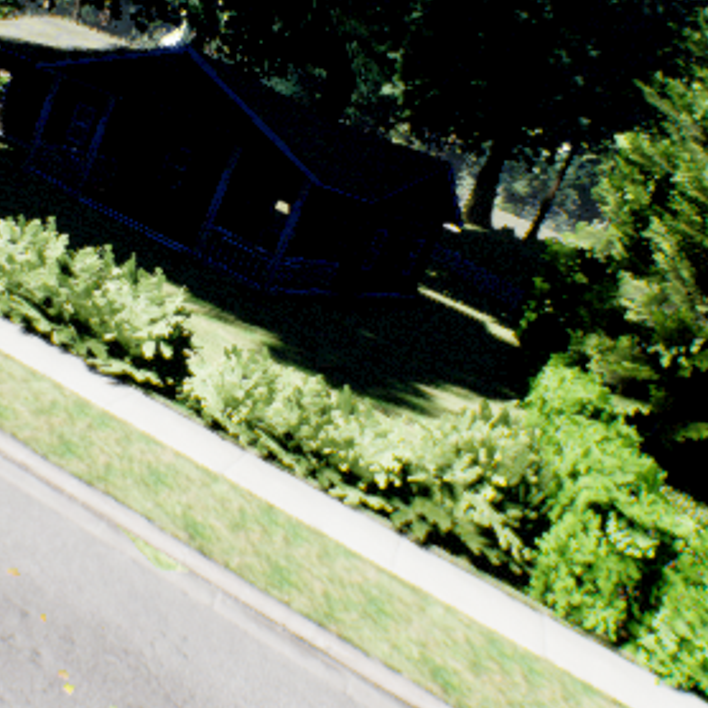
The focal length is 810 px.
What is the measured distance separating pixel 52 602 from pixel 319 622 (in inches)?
103

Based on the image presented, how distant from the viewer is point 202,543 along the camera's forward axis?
27.9 feet

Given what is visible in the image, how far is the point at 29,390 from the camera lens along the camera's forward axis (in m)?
9.82

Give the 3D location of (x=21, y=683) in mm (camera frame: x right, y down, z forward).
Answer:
(-2331, 2249, 5764)

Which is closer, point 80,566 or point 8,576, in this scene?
point 8,576

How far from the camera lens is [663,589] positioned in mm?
10786

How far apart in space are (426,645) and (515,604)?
231 centimetres

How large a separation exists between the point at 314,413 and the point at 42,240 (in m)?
4.95

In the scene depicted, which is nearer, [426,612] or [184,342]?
[426,612]

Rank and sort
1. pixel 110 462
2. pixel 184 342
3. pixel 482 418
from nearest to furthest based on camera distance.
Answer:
pixel 110 462 < pixel 184 342 < pixel 482 418

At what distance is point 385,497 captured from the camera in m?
11.6

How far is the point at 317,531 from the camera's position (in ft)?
33.0

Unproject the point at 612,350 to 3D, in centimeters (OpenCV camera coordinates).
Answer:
(575, -28, 2046)

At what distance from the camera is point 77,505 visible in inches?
324

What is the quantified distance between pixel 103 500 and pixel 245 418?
350cm

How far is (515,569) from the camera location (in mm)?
11151

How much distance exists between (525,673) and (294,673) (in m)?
2.86

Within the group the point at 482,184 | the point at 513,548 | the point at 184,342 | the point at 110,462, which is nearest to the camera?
the point at 110,462

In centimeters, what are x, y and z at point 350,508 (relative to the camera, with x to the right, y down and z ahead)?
(-15, 191, 1120)

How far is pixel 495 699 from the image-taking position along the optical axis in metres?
8.54

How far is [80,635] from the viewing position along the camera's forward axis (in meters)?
6.52

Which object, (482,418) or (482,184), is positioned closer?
(482,418)

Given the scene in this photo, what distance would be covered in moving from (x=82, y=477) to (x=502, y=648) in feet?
15.6
